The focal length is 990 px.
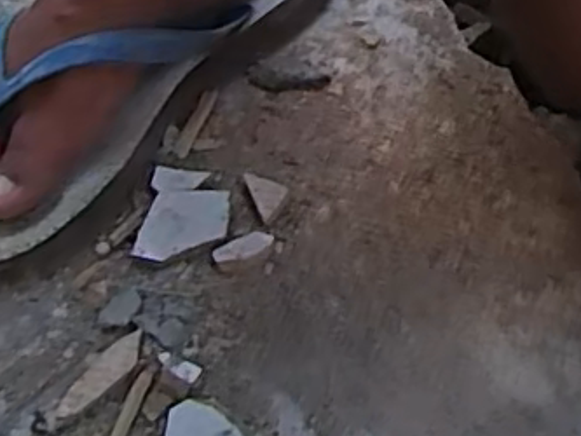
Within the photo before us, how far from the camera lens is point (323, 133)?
0.501 m

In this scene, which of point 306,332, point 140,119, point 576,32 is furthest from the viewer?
point 140,119

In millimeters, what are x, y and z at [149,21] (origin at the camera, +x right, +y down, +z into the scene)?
(-67, -93, 475)

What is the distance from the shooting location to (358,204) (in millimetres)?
475

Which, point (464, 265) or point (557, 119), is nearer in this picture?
point (464, 265)

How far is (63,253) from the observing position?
465 mm

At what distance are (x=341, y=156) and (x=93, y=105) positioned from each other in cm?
12.0

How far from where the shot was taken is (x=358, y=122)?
19.81 inches

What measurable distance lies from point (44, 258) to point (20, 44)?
0.101 metres

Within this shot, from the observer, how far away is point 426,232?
46.3cm

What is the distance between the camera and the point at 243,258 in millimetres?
460

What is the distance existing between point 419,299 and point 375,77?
0.439 feet

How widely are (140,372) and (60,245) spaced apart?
7.4cm

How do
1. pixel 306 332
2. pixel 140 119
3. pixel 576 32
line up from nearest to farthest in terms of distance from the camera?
pixel 576 32 → pixel 306 332 → pixel 140 119

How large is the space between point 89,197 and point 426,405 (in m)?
0.179

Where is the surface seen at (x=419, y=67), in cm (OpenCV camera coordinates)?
(6.9, -8.1, 52.2)

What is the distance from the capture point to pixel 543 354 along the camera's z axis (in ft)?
1.394

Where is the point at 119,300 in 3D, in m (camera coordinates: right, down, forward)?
(-0.073, 0.035, 0.450)

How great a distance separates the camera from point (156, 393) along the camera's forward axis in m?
0.425

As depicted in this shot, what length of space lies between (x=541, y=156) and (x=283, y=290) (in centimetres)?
14.5

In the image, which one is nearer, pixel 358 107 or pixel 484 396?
pixel 484 396

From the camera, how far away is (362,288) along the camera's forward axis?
1.475 ft
